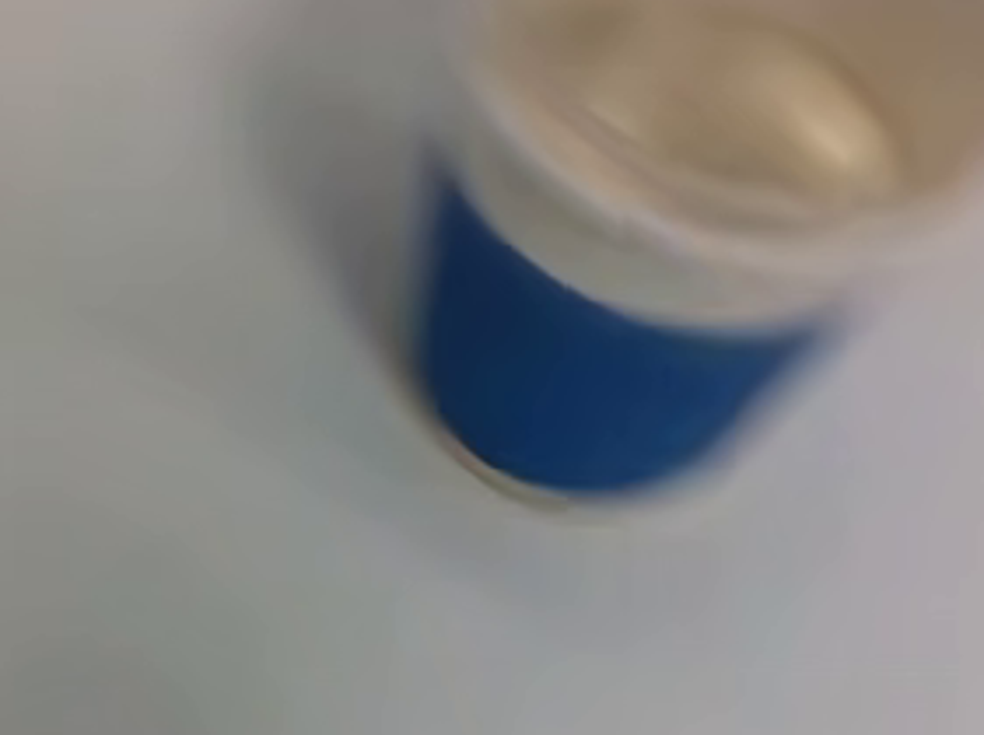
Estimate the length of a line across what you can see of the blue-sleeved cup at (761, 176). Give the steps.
Actual span ≈ 6.0 cm
Edges: (458, 108), (939, 216)
Span in the image = sqrt((939 - 458)^2 + (216 - 108)^2) = 493 px
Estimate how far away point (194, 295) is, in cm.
33.8
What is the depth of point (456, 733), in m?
0.304
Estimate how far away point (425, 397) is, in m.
0.326
